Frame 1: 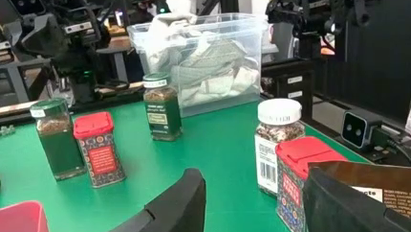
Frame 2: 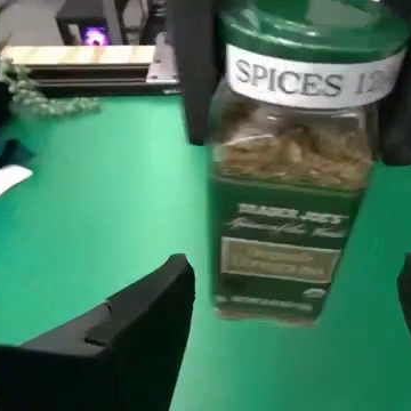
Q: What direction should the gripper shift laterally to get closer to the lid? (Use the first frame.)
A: right
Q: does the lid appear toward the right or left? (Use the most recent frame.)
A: right
